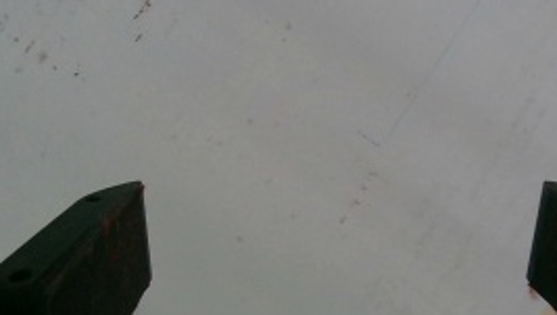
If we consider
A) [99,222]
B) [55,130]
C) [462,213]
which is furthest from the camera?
[55,130]

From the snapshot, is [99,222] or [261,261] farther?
[261,261]

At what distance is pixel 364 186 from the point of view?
241 mm

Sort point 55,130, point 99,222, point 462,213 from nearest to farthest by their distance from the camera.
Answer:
point 99,222 < point 462,213 < point 55,130

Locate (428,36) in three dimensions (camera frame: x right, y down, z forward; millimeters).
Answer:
(82, -66, 246)

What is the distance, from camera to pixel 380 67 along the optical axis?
0.25m

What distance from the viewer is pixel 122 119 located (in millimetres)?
255

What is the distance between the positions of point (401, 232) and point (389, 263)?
1.8 cm

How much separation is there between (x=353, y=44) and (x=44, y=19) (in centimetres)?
17.5

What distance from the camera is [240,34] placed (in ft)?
0.83

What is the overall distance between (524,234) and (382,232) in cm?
7.5

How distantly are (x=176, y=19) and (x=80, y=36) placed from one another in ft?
0.18

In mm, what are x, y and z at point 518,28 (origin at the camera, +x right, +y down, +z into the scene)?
(130, -70, 243)

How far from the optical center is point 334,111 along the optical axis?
0.25 meters

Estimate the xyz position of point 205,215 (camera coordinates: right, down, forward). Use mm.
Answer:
(-39, 32, 246)

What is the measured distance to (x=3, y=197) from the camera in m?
0.26

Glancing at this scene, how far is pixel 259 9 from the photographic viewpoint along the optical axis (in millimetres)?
255

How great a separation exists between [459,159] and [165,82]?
0.542 ft

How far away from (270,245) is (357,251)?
47 mm

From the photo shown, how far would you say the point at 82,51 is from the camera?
0.26 metres

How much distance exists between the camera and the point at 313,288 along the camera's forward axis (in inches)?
9.37
